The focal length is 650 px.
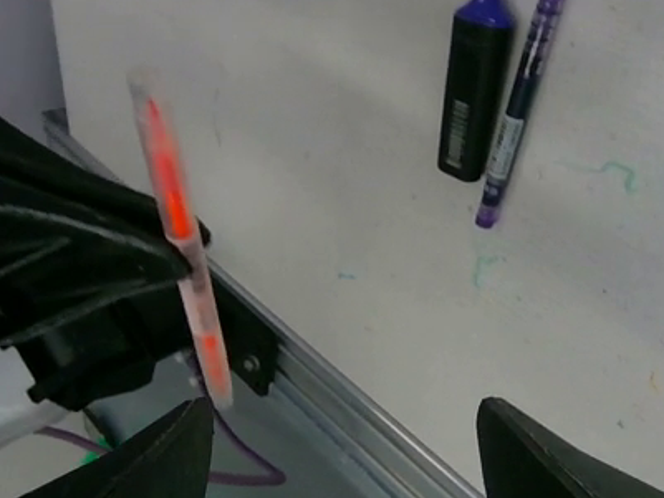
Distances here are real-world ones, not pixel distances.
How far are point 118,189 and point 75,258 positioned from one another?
0.025 metres

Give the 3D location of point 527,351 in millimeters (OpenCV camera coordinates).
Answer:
(99, 52, 325)

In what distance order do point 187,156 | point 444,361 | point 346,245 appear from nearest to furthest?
point 444,361 → point 346,245 → point 187,156

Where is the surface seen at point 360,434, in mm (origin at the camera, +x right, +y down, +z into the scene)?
(20, 133, 465)

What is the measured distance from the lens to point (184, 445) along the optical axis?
4.89 inches

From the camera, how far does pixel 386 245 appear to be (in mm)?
374

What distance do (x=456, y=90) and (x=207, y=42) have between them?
21.3cm

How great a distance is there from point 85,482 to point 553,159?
233 mm

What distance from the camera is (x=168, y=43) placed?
46.9 cm

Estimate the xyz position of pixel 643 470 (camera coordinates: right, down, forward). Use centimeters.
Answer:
(14.6, 10.4, 29.8)

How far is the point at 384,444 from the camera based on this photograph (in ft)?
1.463

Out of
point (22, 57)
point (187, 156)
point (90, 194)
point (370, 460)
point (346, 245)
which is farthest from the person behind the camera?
point (22, 57)

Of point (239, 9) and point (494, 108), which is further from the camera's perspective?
point (239, 9)

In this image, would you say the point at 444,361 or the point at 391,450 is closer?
the point at 444,361

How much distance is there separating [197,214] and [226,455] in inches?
10.68

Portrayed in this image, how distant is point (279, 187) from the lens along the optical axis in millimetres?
434

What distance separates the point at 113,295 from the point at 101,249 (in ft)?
0.058

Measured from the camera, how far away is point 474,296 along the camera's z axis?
1.112ft

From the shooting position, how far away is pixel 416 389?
0.404 metres

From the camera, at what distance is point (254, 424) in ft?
1.939

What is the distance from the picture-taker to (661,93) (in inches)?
9.17

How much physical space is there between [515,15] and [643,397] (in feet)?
0.575

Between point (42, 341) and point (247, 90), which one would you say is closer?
point (247, 90)
